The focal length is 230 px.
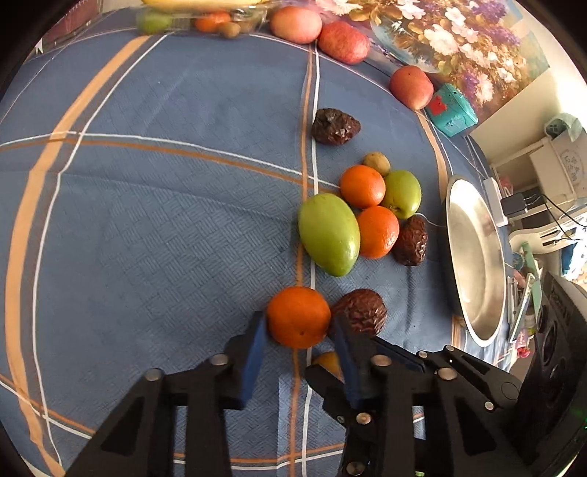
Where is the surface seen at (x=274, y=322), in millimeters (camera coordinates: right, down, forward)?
(-12, 34, 115)

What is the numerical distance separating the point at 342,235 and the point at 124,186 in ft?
0.47

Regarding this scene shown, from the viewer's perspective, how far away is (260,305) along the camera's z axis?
13.2 cm

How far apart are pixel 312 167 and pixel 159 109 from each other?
0.14 metres

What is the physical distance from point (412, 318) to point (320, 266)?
114 millimetres

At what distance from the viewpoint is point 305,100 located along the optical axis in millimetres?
182

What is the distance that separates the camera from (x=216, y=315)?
0.395 feet

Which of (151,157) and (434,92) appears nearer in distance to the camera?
(151,157)

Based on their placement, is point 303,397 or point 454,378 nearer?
point 454,378

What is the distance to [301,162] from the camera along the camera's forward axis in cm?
16.5

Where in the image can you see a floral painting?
(440,40)

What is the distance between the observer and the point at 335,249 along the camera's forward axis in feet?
0.42

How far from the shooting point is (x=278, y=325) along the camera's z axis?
11.4 cm

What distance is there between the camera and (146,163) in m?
0.12

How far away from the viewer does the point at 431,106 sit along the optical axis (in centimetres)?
30.5

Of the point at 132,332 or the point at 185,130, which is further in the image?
the point at 185,130

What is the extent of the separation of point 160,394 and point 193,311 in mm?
64

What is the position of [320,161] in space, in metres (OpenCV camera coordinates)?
(0.019, -0.079, 0.174)
